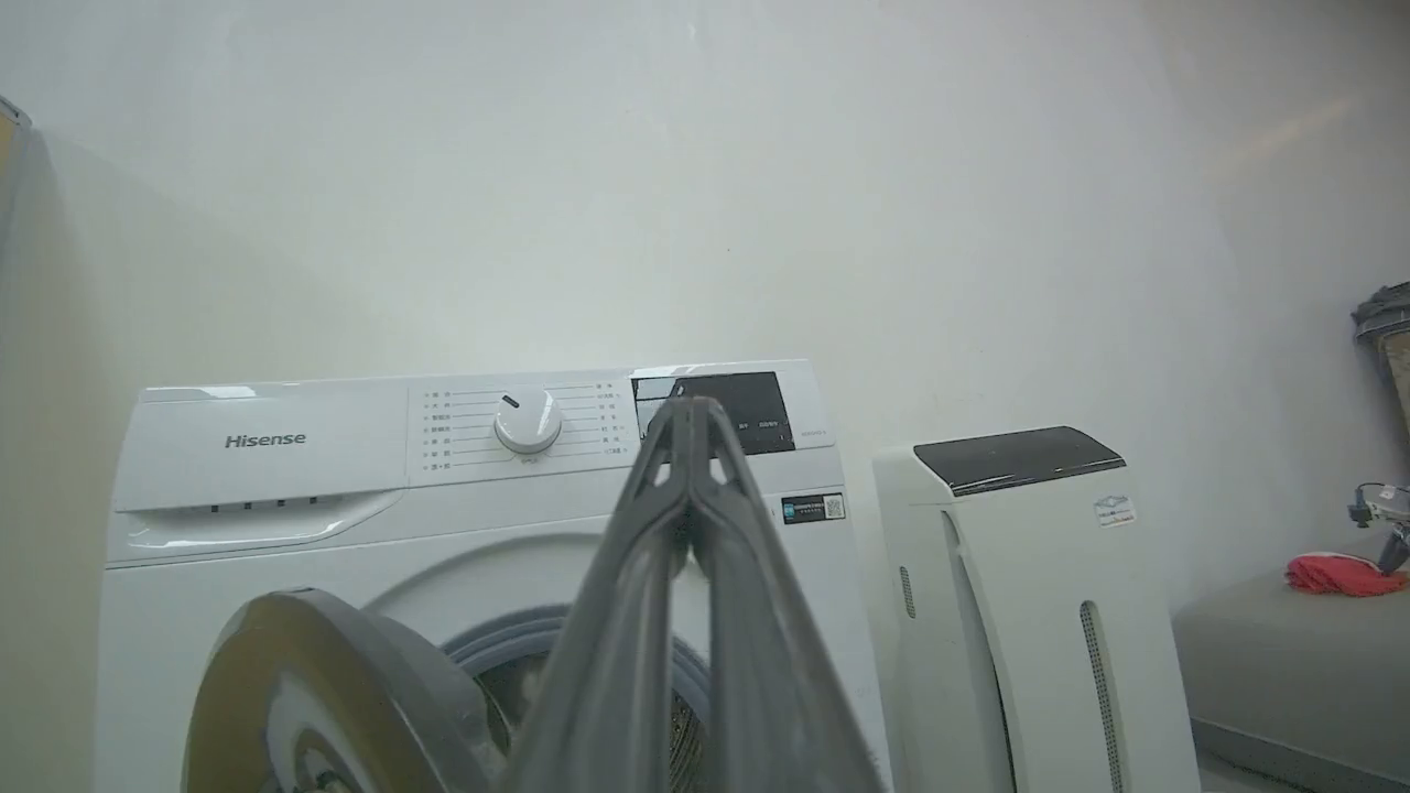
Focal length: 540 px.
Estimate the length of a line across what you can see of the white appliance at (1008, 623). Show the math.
Real size ≈ 39.4 cm
Endpoints: (899, 636), (1165, 605)
Apparent size = sqrt((1165 - 899)^2 + (636 - 605)^2) = 268 px
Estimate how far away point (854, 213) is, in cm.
113.0
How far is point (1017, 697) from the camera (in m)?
0.707
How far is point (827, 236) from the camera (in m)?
1.109
